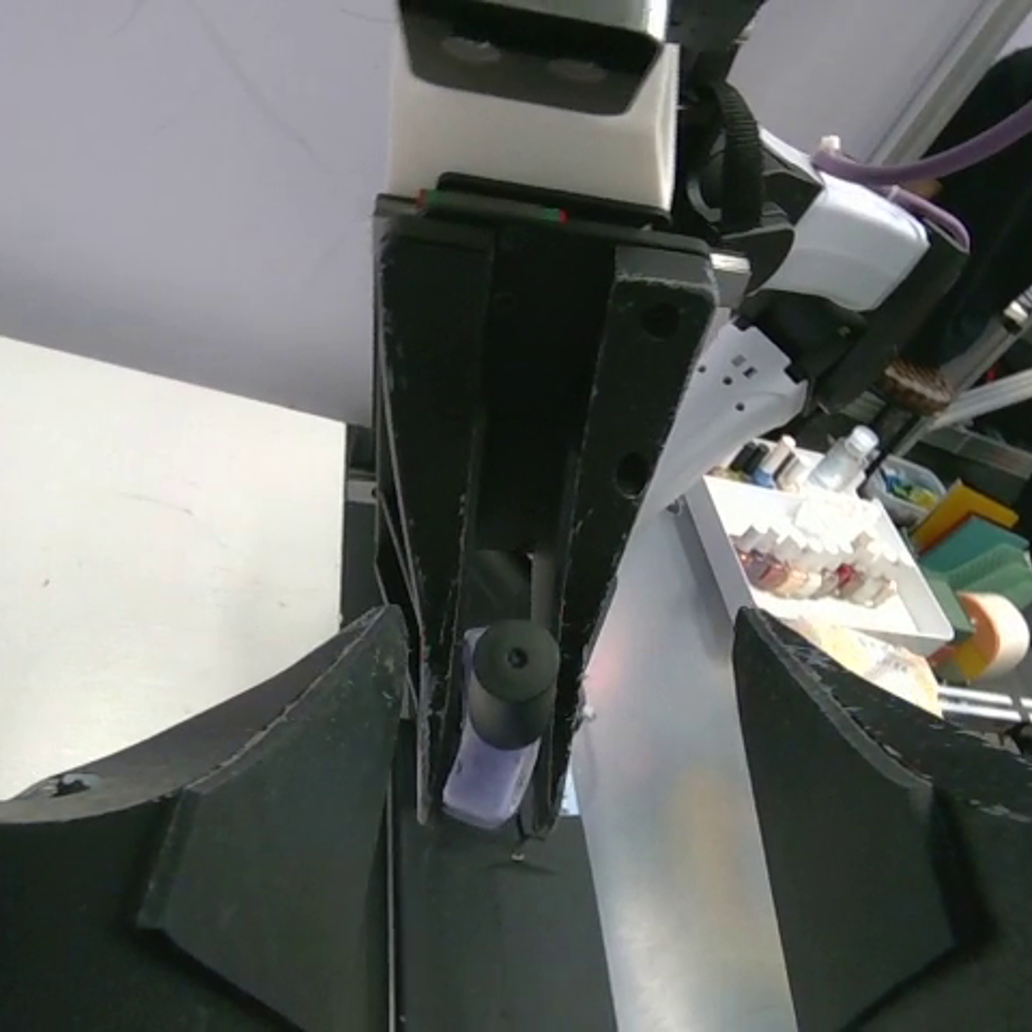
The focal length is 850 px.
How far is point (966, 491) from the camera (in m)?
2.651
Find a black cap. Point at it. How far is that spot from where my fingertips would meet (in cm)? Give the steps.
Where the fingertips would meet: pixel (566, 626), depth ≈ 14.9 cm
Black cap: pixel (512, 686), depth ≈ 14.4 cm
Ahead = object depth - fingertip depth = 14.4 - 14.9 = -0.5 cm
Right of the fingertips ≈ -0.9 cm
Down from the fingertips ≈ 1.0 cm
Straight-line distance = √(ahead² + right² + down²) = √((-0.5)² + (-0.9)² + 1.0²) = 1.4 cm
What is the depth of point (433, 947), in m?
0.476
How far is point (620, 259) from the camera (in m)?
0.166
